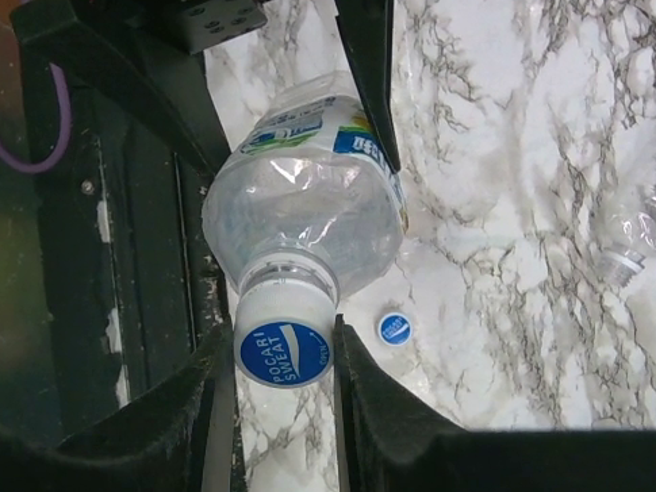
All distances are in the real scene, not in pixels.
Please estimate how far the point at <391, 312> lies from the point at <516, 391>. I'd say 13.0 cm.
Which is farther from the spot the photo was taken from, the point at <421, 407> or the point at <617, 138>? Probably the point at <617, 138>.
Distance of the point at <516, 391> from the lens? I'd say 45.9 cm.
